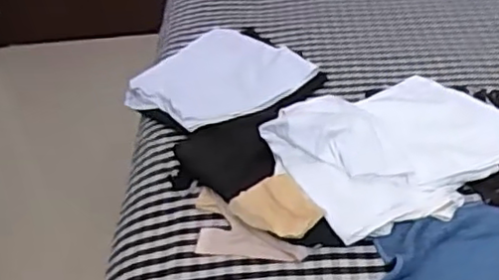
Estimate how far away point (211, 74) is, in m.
1.135
